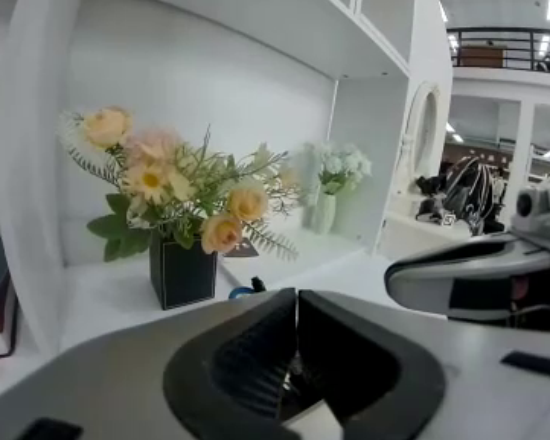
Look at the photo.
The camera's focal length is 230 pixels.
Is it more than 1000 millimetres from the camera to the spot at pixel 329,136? no
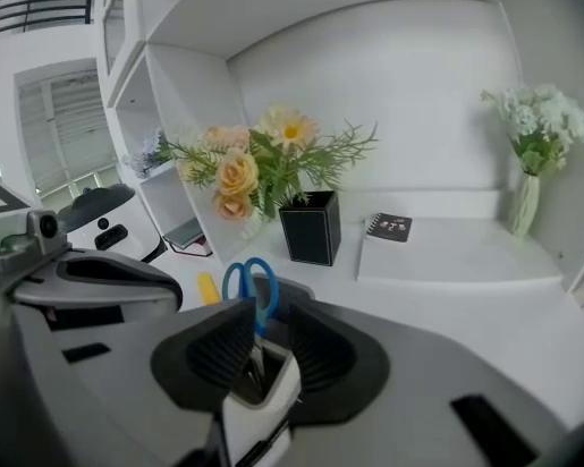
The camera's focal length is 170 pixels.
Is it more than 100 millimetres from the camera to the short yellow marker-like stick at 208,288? yes
